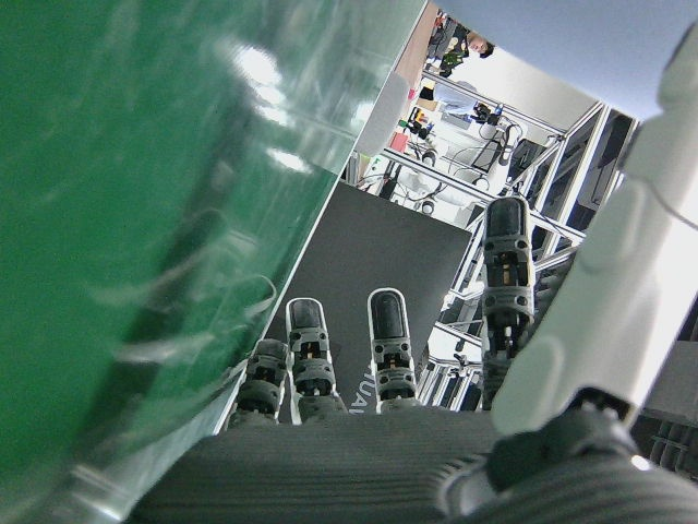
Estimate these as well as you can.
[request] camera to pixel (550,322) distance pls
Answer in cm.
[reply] About 7.6 centimeters from the camera.
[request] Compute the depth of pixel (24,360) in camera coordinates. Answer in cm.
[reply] Close to 6.6 centimeters.
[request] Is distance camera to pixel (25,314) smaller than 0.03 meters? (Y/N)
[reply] N
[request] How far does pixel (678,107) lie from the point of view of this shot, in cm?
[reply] Roughly 7.3 centimeters.
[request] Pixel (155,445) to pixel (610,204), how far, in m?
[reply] I get 0.136 meters.
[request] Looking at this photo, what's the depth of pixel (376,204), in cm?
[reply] Its depth is about 69.5 centimeters.
